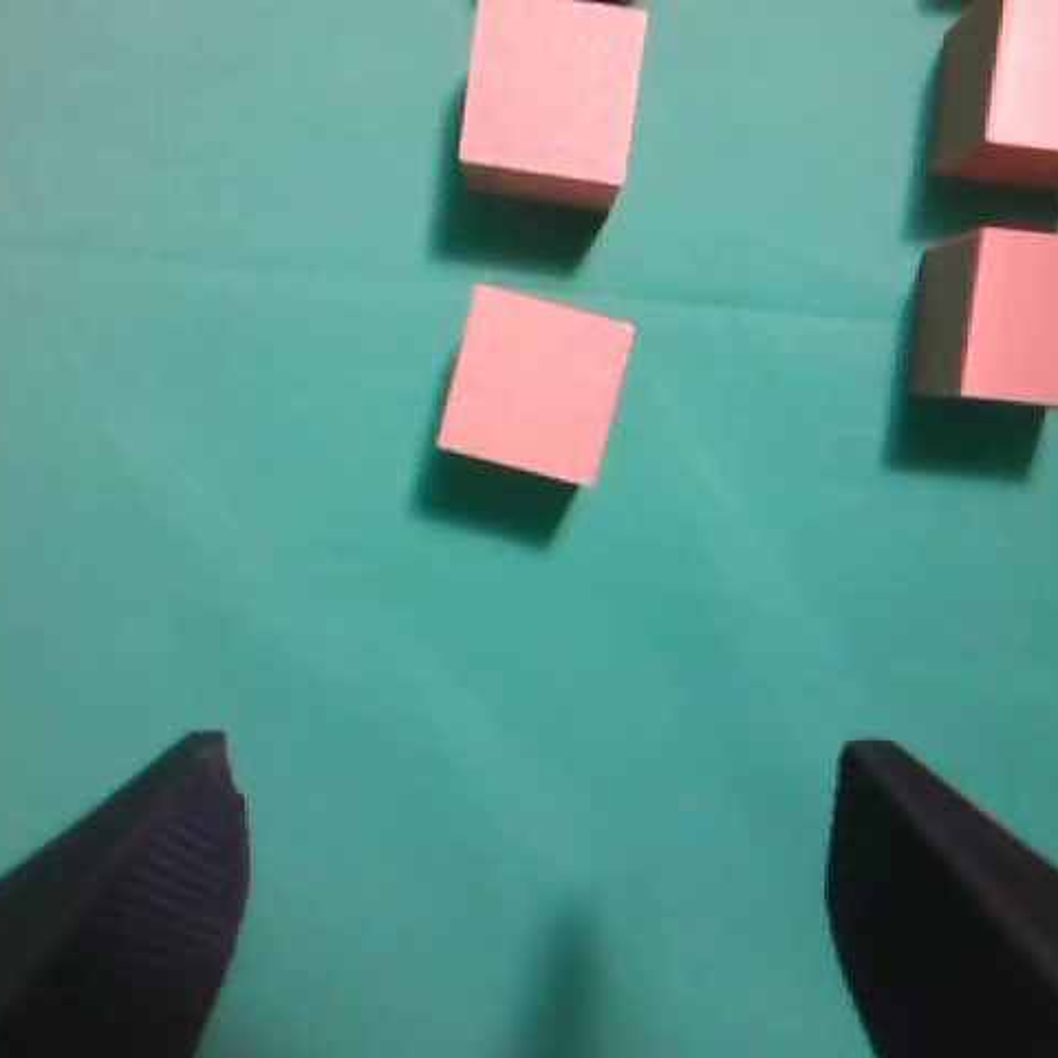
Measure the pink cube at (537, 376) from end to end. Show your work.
Physical size ~ 3.1 cm
Edge pixels: (514, 468), (557, 304)
Apparent size = sqrt((557 - 514)**2 + (468 - 304)**2) = 170 px
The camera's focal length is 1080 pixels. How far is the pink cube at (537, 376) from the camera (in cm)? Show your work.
Distance from the camera = focal length * physical size / apparent size = 1080 * 3.1 / 170 = 19.7 cm
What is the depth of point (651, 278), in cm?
22.3
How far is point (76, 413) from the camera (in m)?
0.225
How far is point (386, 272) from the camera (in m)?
0.223
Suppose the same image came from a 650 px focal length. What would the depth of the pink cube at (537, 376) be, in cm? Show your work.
Distance from the camera = focal length * physical size / apparent size = 650 * 3.1 / 170 = 11.9 cm
